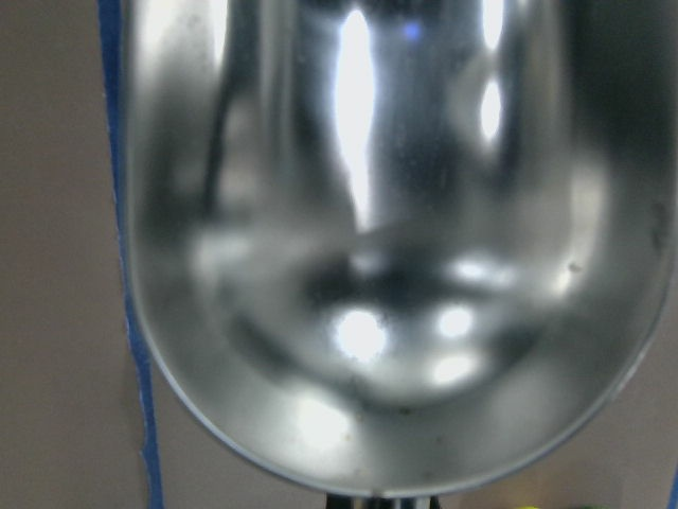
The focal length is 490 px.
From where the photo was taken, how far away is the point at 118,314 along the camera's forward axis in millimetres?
258

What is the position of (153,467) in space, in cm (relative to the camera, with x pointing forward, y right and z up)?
(28.6, -11.0, -12.5)

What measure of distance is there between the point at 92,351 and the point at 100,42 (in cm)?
15.4

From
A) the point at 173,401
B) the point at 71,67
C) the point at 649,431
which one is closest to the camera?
the point at 71,67

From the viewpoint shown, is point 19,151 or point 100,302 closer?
point 19,151

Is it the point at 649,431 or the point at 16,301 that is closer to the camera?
the point at 16,301

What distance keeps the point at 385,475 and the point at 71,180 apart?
0.639ft

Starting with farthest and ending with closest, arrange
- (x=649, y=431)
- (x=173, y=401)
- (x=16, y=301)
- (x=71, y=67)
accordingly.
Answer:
(x=649, y=431) → (x=173, y=401) → (x=16, y=301) → (x=71, y=67)

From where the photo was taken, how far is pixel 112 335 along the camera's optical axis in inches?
10.25

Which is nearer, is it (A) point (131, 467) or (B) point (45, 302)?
(B) point (45, 302)

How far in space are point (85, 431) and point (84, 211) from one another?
12.3 cm

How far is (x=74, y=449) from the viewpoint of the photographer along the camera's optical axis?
10.68 inches

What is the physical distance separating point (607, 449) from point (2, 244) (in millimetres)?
430

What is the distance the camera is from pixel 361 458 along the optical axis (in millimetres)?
161

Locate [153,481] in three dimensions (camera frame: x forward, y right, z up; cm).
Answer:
(28.9, -11.1, -13.5)

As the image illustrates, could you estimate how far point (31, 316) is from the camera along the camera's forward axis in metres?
0.247

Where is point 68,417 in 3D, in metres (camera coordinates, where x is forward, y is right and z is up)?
(0.266, -0.148, -0.089)

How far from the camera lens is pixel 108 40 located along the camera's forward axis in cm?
22.4

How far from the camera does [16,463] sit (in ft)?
0.870

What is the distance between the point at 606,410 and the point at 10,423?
0.395m

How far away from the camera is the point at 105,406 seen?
0.269 meters

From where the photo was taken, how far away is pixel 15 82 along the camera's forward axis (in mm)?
218

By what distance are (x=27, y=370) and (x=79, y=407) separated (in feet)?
0.110
